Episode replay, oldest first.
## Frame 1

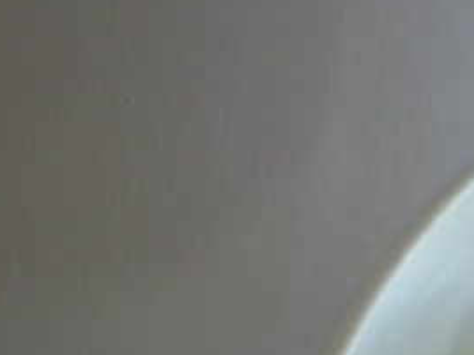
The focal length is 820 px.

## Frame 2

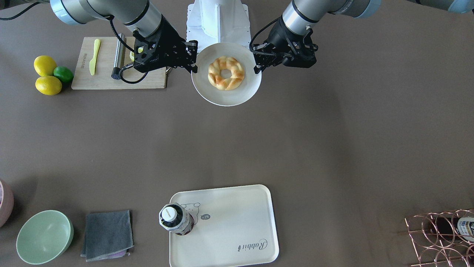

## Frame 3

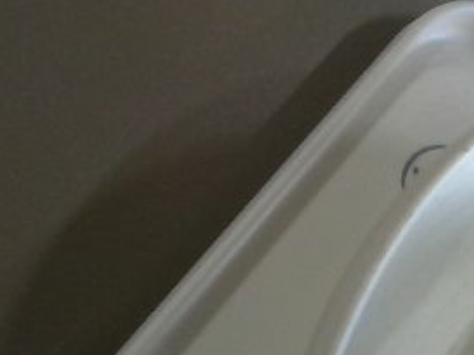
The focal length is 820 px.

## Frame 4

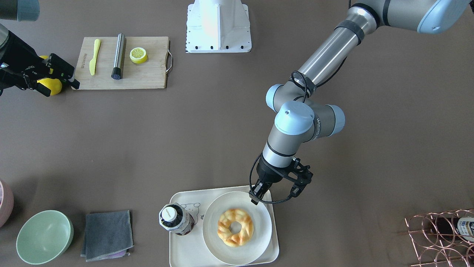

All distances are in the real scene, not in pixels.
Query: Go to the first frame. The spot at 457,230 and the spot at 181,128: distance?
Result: 20.2 centimeters.
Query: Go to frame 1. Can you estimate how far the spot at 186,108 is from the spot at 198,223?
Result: 5.0 centimeters.
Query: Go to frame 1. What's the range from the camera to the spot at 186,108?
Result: 34.7 centimeters.
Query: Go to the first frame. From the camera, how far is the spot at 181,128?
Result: 34.7 centimeters.
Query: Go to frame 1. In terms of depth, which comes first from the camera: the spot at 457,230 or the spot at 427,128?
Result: The spot at 457,230.
